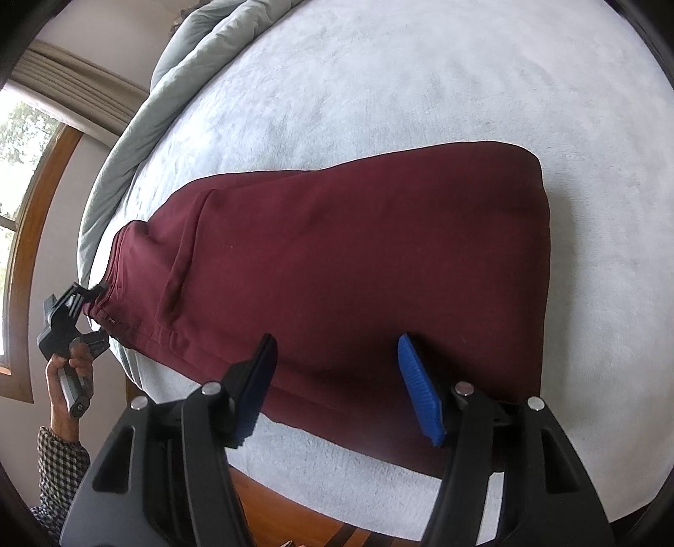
Q1. Could you check if the grey-green duvet at column 139, row 126 is closer to the camera than 900 millimeters?
A1. Yes.

Q2. how far is point column 428, row 208 from the grey-green duvet at column 139, row 126 in real life
Report lengths in mm.
A2. 799

Q3. distance between point column 209, row 475 and point column 268, row 69 in mm?
A3. 546

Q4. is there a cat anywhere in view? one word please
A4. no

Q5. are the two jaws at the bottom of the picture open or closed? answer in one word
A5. open

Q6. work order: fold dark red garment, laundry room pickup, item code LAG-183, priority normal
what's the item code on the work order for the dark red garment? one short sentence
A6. the item code is LAG-183.

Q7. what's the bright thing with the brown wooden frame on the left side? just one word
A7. window

Q8. Estimate how far point column 137, row 377 lies from point column 340, row 305 in the physical scene. Report lengths in mm.
A8. 377

